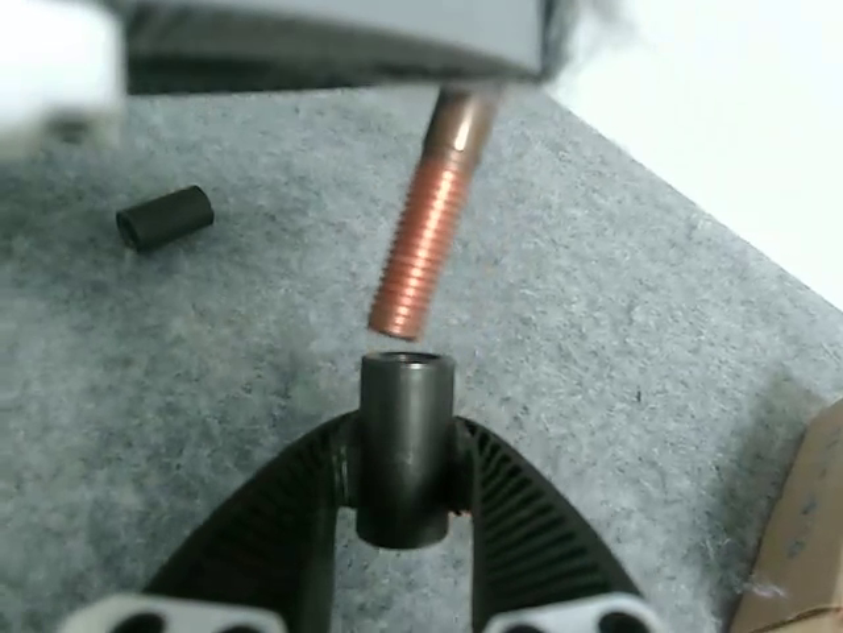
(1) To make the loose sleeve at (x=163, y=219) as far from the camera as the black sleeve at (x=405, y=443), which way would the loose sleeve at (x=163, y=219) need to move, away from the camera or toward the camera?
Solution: toward the camera
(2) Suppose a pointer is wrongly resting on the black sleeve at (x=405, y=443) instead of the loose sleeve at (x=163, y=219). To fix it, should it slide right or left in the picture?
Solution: left
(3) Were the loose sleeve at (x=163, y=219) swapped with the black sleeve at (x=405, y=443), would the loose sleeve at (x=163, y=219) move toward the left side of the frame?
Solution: no
